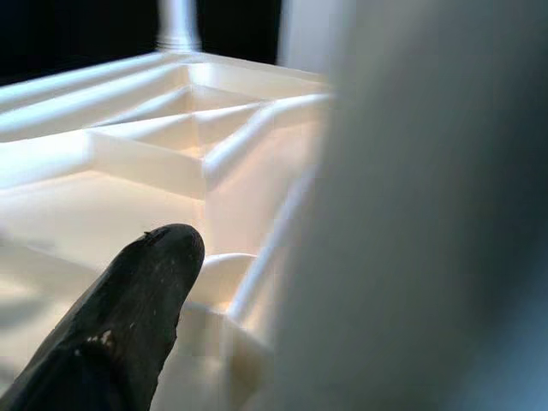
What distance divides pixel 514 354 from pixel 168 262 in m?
0.115

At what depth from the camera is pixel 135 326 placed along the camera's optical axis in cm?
6.4

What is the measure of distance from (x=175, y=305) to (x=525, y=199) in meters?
0.130

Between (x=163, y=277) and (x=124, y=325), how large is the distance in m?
0.015

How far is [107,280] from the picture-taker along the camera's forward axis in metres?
0.068

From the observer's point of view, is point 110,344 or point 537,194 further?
point 537,194

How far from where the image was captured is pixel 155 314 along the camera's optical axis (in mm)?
70

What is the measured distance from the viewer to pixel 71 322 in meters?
0.060

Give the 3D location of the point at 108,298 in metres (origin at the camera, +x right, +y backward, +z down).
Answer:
(-0.031, -0.064, 0.019)

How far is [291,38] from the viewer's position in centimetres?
59.3

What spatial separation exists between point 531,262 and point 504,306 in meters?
0.019

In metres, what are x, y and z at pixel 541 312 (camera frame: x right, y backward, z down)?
(0.094, -0.120, 0.040)

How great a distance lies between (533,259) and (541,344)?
0.029m

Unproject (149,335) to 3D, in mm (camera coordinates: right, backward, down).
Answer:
(-25, -67, 27)

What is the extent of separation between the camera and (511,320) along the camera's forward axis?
0.399ft

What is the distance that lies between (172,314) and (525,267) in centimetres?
12.5

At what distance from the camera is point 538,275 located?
124 millimetres

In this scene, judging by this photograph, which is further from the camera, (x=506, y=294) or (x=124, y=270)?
(x=506, y=294)

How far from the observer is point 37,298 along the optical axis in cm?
15.9

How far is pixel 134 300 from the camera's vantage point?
66mm
